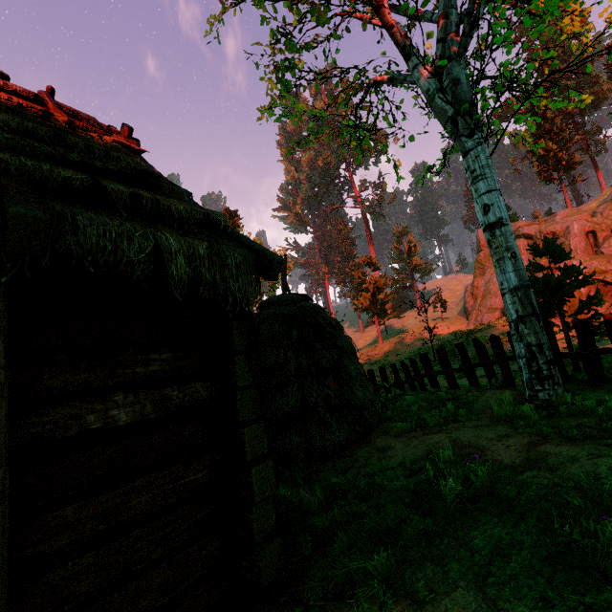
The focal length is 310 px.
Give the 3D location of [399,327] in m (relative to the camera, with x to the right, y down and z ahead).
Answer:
(15.02, 3.47, 49.28)

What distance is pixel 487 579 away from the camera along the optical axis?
2.24 meters

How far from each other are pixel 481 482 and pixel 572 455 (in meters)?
1.05

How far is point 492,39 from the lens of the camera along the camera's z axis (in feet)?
18.4

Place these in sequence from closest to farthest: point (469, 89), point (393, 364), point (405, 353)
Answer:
point (469, 89), point (393, 364), point (405, 353)

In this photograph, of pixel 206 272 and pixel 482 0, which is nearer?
pixel 206 272

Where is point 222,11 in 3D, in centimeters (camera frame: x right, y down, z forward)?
(-248, -873, 909)

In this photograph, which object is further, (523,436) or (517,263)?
(517,263)

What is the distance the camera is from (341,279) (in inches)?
2527

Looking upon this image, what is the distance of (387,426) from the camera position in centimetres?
546

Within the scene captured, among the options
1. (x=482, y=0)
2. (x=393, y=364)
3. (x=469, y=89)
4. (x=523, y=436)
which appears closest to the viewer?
(x=523, y=436)

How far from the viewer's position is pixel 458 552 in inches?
100

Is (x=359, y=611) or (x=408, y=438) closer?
(x=359, y=611)

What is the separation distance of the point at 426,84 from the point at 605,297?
868 inches

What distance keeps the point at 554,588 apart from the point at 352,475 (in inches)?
98.3

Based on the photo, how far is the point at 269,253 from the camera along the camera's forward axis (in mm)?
3428

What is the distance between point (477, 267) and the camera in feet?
126

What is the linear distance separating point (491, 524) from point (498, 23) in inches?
328

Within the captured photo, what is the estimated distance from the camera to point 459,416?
20.3ft

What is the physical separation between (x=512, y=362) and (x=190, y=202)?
17668 mm

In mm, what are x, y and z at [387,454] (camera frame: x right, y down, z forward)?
(1175, 2137, 4398)

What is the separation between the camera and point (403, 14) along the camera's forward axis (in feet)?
28.4

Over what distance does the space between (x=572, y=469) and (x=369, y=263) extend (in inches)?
1443
